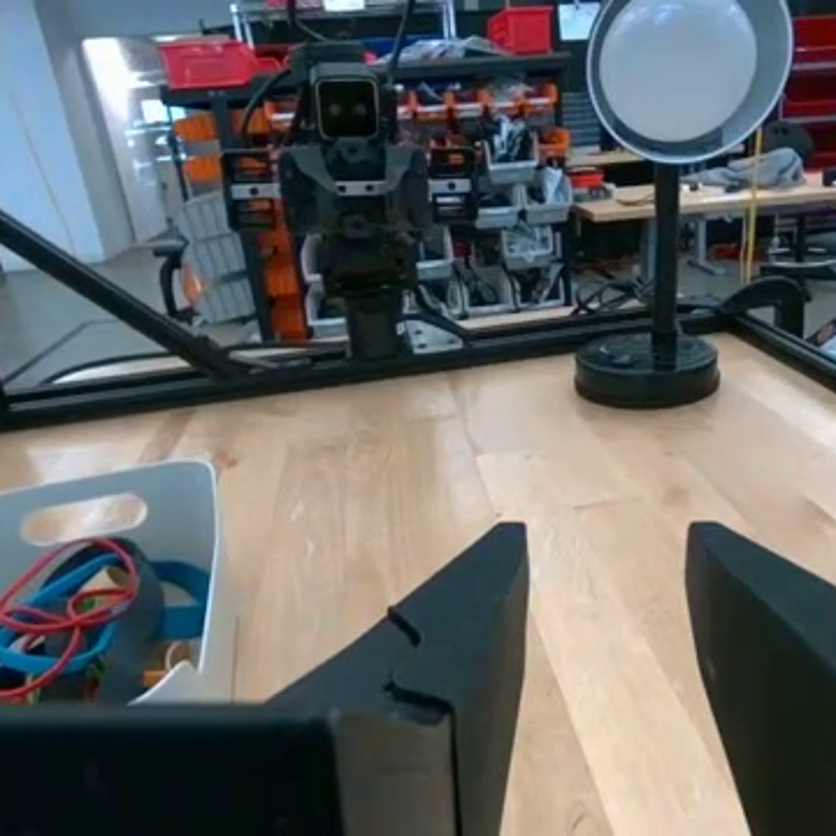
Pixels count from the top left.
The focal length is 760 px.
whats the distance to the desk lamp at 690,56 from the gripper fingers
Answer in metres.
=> 0.429 m
